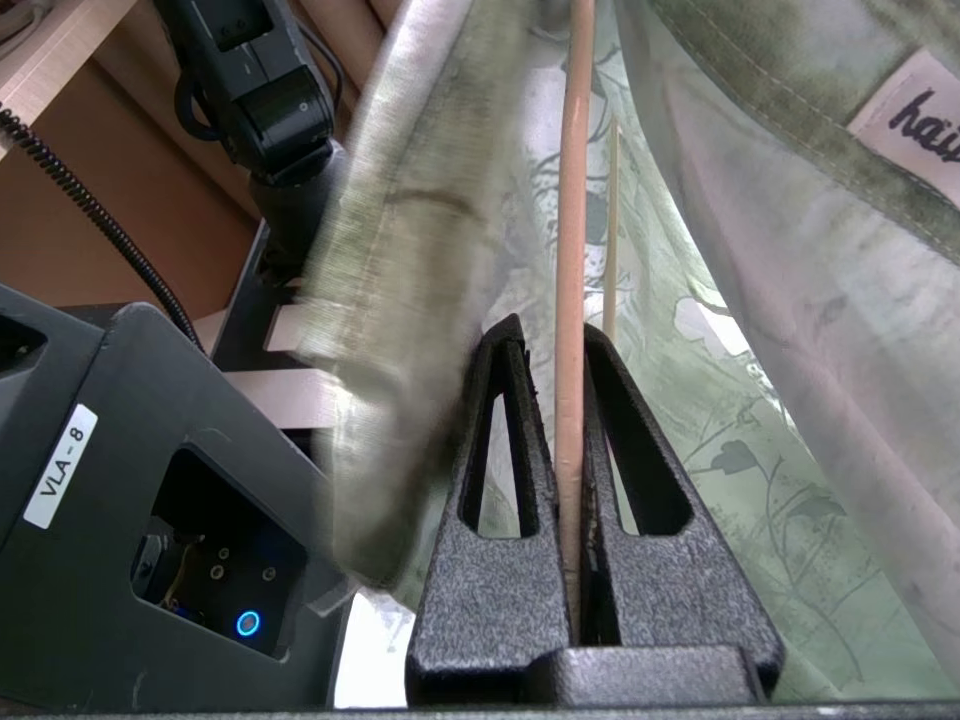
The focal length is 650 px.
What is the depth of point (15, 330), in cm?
21.6
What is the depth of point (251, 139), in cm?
45.9
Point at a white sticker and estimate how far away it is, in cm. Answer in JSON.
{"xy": [60, 464], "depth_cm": 21.2}
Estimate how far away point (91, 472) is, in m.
0.224
